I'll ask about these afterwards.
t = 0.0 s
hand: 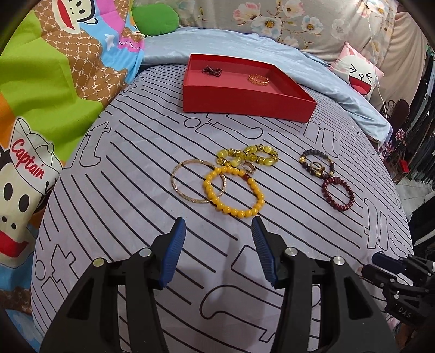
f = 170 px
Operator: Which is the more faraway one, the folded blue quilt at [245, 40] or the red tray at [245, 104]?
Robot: the folded blue quilt
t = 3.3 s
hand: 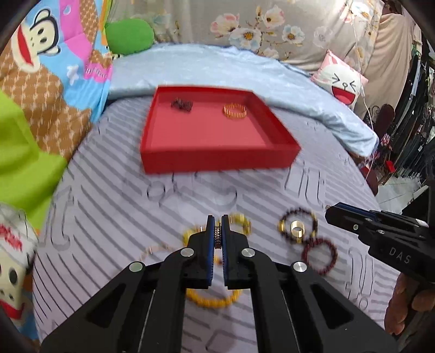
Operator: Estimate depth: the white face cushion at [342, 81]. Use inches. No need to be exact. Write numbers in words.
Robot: thirty inches
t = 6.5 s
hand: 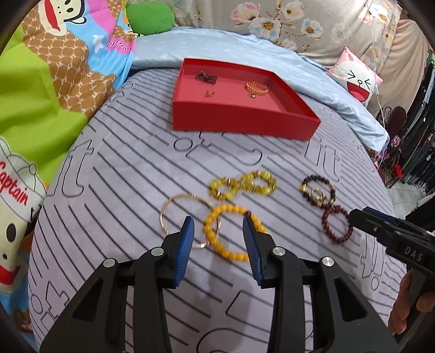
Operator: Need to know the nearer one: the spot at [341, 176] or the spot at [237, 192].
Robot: the spot at [237, 192]
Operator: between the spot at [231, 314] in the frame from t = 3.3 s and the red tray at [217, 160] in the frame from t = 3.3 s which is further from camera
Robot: the red tray at [217, 160] in the frame from t = 3.3 s
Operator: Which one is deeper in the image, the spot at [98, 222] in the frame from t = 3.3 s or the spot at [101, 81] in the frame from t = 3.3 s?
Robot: the spot at [101, 81] in the frame from t = 3.3 s
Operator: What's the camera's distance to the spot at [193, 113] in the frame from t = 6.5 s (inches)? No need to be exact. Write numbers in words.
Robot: eight inches
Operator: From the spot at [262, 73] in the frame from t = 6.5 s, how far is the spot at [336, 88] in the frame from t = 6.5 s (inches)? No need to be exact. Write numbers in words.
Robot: twenty-five inches
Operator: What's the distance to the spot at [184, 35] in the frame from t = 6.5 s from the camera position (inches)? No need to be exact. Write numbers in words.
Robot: twenty-four inches
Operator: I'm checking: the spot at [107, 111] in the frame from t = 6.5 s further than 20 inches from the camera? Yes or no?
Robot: no
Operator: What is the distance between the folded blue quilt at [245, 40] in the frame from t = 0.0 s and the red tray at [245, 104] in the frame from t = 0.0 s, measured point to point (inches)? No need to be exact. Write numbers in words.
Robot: thirty-three inches
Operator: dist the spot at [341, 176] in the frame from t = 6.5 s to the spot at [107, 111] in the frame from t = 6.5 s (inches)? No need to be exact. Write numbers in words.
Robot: seventeen inches
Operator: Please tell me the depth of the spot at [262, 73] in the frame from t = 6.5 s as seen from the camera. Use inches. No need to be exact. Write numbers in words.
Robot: fifteen inches
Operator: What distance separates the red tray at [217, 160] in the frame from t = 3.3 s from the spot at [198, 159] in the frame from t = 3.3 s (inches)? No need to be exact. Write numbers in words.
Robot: one inch
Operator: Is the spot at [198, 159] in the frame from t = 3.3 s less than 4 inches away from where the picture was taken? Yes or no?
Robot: no
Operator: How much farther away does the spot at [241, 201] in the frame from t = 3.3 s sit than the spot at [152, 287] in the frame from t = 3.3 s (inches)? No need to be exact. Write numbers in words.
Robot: six inches
